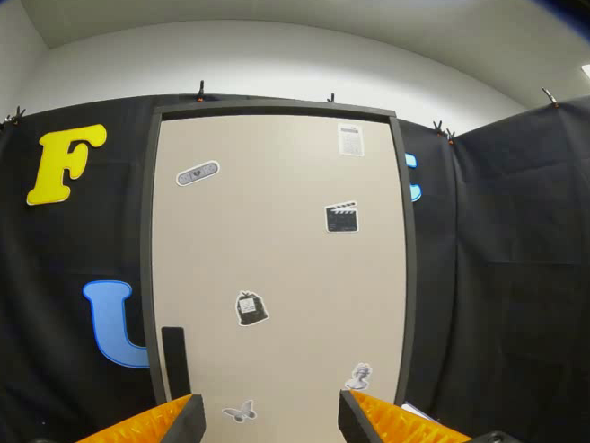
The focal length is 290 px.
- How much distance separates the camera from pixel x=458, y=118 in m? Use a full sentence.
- As far as I can tell, pixel x=458, y=118 is 1.287 m from the camera.
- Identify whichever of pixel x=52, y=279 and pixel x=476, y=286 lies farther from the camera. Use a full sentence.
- In terms of distance to the camera, between pixel x=52, y=279 and pixel x=476, y=286 the larger belongs to pixel x=476, y=286.
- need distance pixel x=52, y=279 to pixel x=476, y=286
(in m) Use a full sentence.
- A straight line from pixel x=52, y=279 to pixel x=476, y=286 would be 1.443 m long.
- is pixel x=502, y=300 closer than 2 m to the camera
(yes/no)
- yes
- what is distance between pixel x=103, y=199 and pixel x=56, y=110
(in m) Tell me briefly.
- The 3D distance between pixel x=103, y=199 and pixel x=56, y=110 comes to 0.556 m.
